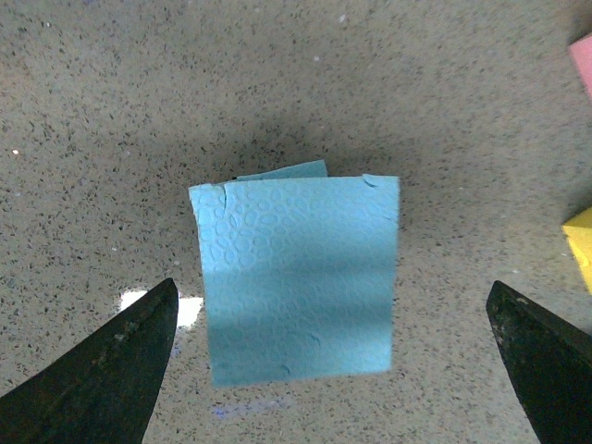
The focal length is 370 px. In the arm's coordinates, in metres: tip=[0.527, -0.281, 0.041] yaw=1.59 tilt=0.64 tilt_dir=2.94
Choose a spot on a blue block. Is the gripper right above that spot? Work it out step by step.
Blue block: at (299, 250)
Going straight down, the gripper lands at: (323, 303)
Offset right in the picture ≈ -0.008 m
Offset up in the picture ≈ 0.014 m
Picture right, in the arm's axes = (cos(yaw), sin(yaw)) = (cos(1.59), sin(1.59)) = (-0.019, 1.000)
Picture up, in the arm's axes = (-sin(yaw), cos(yaw)) = (-1.000, -0.019)
Move = offset right × picture right + offset up × picture up = -0.008 × (-0.019, 1.000) + 0.014 × (-1.000, -0.019) = (-0.014, -0.008) m
Target = tip + move = (0.527, -0.281) + (-0.014, -0.008) = (0.513, -0.289) m
Length of the move = √((-0.014)² + (-0.008)²) = 0.016 m
Lined up (within 0.02 m)? 0.016 < 0.02, so yes
